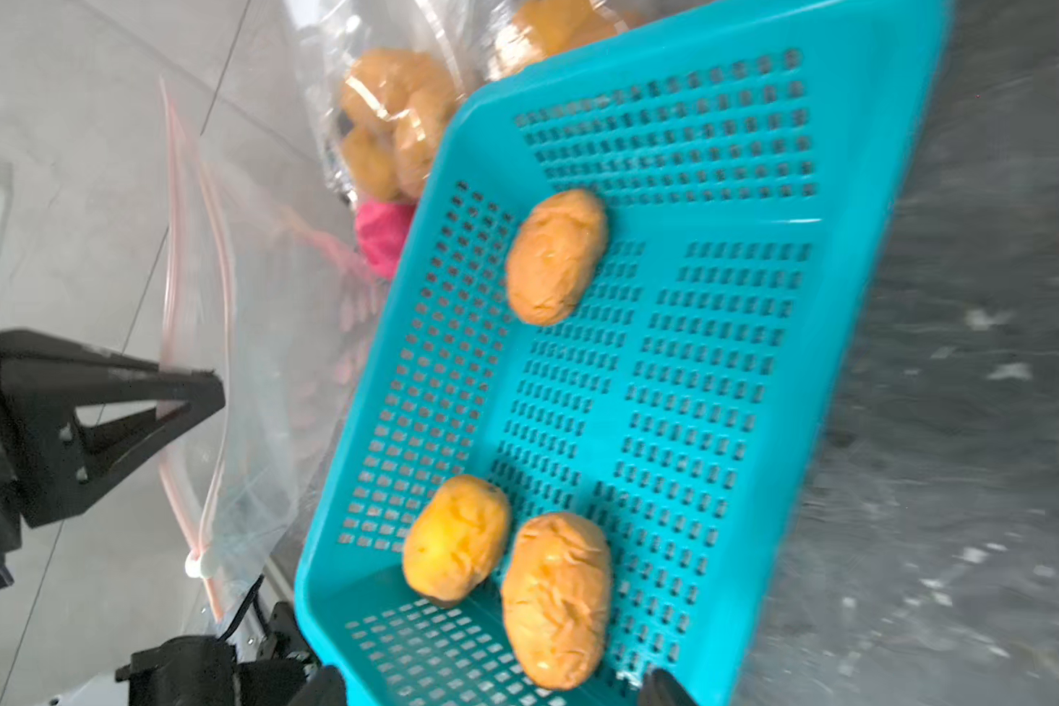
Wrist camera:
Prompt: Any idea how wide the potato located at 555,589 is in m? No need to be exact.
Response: The breadth of the potato located at 555,589 is about 0.06 metres.

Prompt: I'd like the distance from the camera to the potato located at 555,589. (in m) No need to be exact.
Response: In camera coordinates, the potato located at 555,589 has a depth of 0.26 metres.

